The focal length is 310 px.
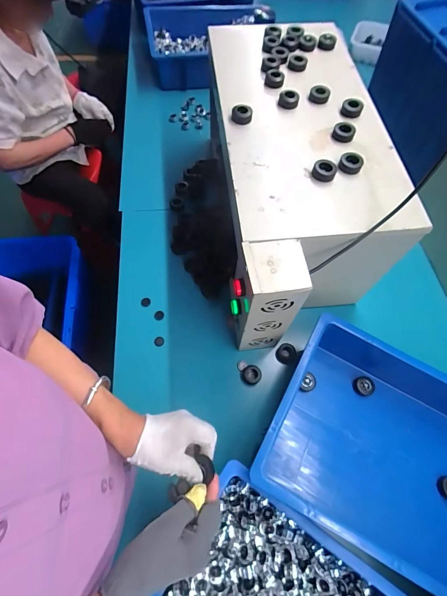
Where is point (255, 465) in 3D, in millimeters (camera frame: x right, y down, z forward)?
(48, 248, 461)

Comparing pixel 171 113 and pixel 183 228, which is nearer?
pixel 183 228

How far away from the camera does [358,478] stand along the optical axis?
21.60 inches

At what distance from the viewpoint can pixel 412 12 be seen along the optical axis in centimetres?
76.4

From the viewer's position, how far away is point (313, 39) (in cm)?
66.7

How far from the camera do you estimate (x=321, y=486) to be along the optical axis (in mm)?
544

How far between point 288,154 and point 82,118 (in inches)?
30.28

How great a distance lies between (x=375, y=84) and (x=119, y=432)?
115.5cm

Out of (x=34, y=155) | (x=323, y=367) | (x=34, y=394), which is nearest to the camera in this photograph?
(x=34, y=394)

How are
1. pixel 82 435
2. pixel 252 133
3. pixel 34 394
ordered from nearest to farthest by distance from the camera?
pixel 34 394, pixel 82 435, pixel 252 133

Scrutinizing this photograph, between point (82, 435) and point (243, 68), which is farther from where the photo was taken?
point (243, 68)

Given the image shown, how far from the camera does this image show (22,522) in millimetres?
213

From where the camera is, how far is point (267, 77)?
24.36 inches

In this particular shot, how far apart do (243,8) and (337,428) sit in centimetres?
140.3

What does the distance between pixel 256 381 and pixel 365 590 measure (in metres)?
0.350

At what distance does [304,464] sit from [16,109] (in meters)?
1.082

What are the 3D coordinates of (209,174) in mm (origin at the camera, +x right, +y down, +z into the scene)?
(-37, -321, 809)

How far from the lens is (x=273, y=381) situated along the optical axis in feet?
2.138

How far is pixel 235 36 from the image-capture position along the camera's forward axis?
67.3 centimetres

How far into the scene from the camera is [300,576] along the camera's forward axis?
0.456 meters

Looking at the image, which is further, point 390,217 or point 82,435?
point 390,217

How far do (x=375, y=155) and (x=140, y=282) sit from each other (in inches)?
21.01

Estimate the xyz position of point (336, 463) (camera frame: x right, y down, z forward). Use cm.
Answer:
(20.3, 29.7, 55.7)
